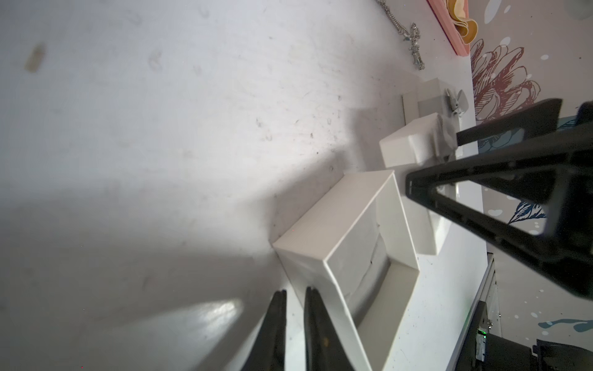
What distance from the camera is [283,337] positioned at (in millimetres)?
78

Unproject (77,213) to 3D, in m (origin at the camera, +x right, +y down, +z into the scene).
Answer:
(-0.062, 0.009, 0.059)

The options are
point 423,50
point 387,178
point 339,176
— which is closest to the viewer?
point 387,178

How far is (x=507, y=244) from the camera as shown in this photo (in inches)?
3.98

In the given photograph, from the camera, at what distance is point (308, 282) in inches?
3.68

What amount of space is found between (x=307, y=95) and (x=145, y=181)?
8.9 cm

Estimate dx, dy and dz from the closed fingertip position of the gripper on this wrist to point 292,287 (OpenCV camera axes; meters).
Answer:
(-0.002, 0.002, 0.015)

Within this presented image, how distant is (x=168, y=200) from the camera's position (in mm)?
73

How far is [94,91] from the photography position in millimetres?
62

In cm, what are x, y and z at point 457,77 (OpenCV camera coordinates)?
(30.7, -18.4, 39.4)

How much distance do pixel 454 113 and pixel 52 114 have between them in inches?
10.76

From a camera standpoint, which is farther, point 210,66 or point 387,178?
point 387,178

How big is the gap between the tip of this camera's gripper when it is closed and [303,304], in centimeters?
1.9

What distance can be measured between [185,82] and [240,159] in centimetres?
3.4

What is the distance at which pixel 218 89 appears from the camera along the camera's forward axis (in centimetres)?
8.6

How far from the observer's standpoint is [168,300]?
0.074 metres

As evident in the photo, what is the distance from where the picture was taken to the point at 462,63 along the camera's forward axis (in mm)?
433

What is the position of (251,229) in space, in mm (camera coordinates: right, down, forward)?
(-20, 21, 96)

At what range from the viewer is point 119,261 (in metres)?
0.065

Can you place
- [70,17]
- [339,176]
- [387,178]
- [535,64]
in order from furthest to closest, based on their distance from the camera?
[535,64]
[339,176]
[387,178]
[70,17]

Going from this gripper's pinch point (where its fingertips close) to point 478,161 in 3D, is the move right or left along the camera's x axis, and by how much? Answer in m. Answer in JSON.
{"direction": "right", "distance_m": 0.088}

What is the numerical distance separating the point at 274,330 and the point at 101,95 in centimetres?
8.8

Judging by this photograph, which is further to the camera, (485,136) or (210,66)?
(485,136)

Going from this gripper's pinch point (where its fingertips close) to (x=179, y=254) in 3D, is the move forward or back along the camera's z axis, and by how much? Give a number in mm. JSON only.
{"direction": "back", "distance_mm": 19}

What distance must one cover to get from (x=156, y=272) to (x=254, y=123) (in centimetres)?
6.6

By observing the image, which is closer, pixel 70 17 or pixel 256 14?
pixel 70 17

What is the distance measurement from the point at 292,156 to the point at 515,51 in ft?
2.294
